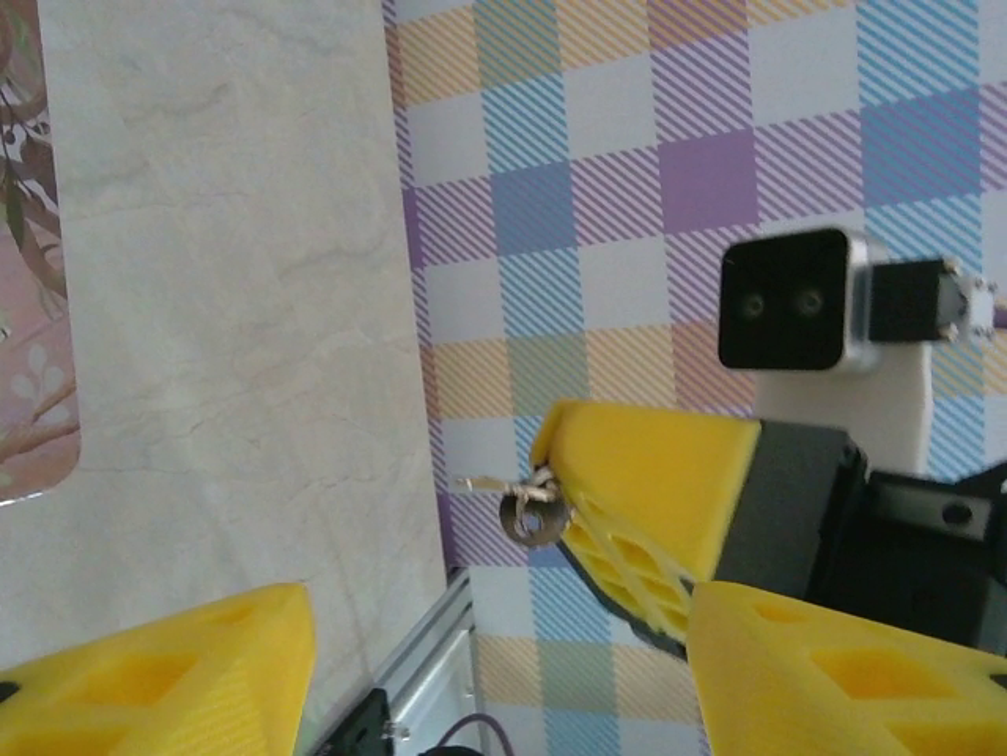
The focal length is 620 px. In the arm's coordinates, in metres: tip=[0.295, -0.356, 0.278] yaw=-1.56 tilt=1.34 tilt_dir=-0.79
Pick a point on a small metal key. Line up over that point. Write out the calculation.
Small metal key: at (523, 504)
Going straight down, the gripper lands: left of the picture
Error right in the picture ≈ 0.030 m
Error up in the picture ≈ 0.019 m
Picture right, in the arm's axes = (cos(yaw), sin(yaw)) = (cos(-1.56), sin(-1.56)) = (0.011, -1.000)
Picture up, in the arm's axes = (-sin(yaw), cos(yaw)) = (1.000, 0.011)
Move = error right × picture right + error up × picture up = 0.030 × (0.011, -1.000) + 0.019 × (1.000, 0.011) = (0.019, -0.030) m
Target = tip + move = (0.295, -0.356) + (0.019, -0.030) = (0.314, -0.386) m
Distance to move = √(0.019² + (-0.030)²) = 0.036 m
Already lined up (within 0.02 m)? 0.036 ≥ 0.02, so no
